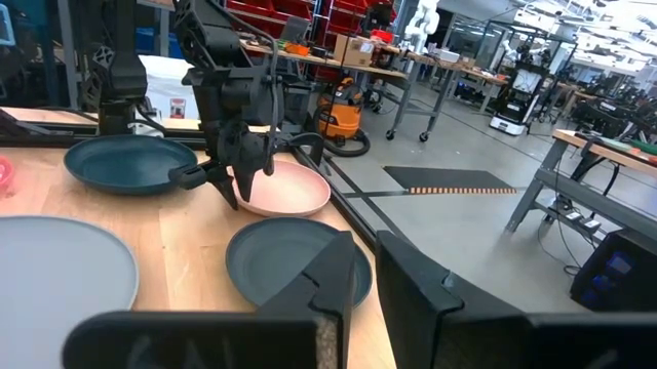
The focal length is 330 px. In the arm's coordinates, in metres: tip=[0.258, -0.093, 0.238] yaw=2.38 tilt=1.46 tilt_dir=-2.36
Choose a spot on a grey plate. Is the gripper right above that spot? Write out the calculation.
Grey plate: pixel (69, 275)
Where the gripper would land: below the image
Error right in the image ≈ -0.243 m
Error up in the image ≈ 0.180 m
Image right, in the arm's axes = (cos(yaw), sin(yaw)) = (cos(2.38), sin(2.38)) = (-0.724, 0.690)
Image up, in the arm's axes = (-sin(yaw), cos(yaw)) = (-0.690, -0.724)
Move = error right × image right + error up × image up = -0.243 × (-0.724, 0.690) + 0.180 × (-0.690, -0.724) = (0.052, -0.298) m
New position = tip + move = (0.258, -0.093) + (0.052, -0.298) = (0.310, -0.391) m
Length of the move = √(0.052² + (-0.298)²) = 0.303 m
Lined up (within 0.02 m)? 0.303 ≥ 0.02, so no
